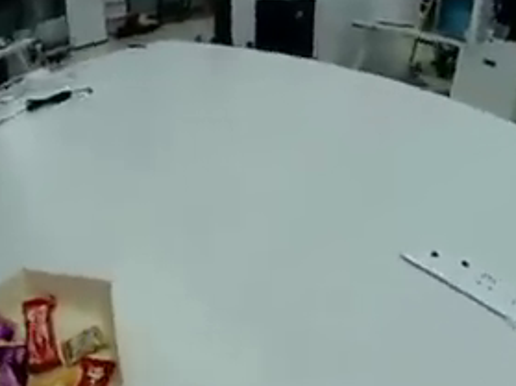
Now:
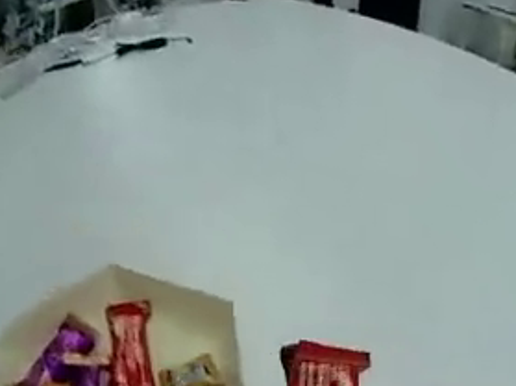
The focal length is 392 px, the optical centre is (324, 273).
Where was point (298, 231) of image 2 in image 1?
[171, 230]
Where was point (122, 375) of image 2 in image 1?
[32, 346]
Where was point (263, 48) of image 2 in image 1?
[154, 90]
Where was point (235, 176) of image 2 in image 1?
[123, 197]
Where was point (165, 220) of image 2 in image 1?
[67, 238]
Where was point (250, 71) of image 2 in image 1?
[141, 111]
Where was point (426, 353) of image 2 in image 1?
[273, 305]
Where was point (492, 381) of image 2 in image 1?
[336, 319]
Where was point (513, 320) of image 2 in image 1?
[356, 271]
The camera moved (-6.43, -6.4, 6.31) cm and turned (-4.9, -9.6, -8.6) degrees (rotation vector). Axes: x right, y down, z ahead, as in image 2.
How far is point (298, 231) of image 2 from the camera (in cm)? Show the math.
Match in image 1: (171, 230)
Lens distortion: too large to triangulate
Depth: about 36.1 cm
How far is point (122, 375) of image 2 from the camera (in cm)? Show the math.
Match in image 1: (32, 346)
Lens distortion: too large to triangulate
Depth: about 23.0 cm
